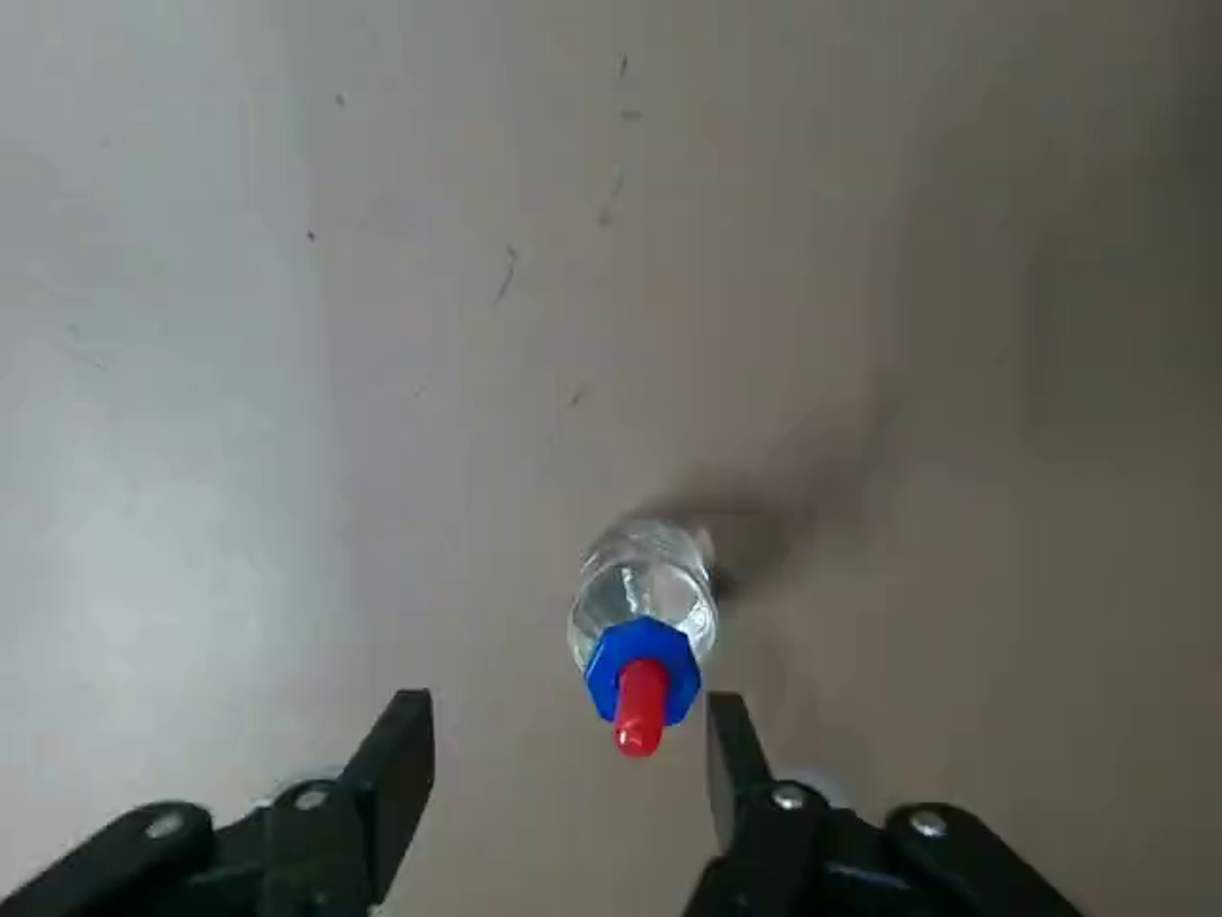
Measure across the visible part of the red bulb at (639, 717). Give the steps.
Real size: about 2.9 cm
Edges: (636, 757), (644, 660)
Size in the image = sqrt((644 - 636)^2 + (757 - 660)^2) = 97 px
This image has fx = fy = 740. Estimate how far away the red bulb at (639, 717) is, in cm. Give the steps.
Distance from the camera = focal length * real size / size in the image = 740 * 2.9 / 97 = 22.1 cm
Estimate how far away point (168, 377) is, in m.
0.323
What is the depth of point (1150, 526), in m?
0.322
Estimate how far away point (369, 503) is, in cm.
33.0
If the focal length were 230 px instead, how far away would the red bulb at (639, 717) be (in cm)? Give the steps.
Distance from the camera = focal length * real size / size in the image = 230 * 2.9 / 97 = 6.9 cm
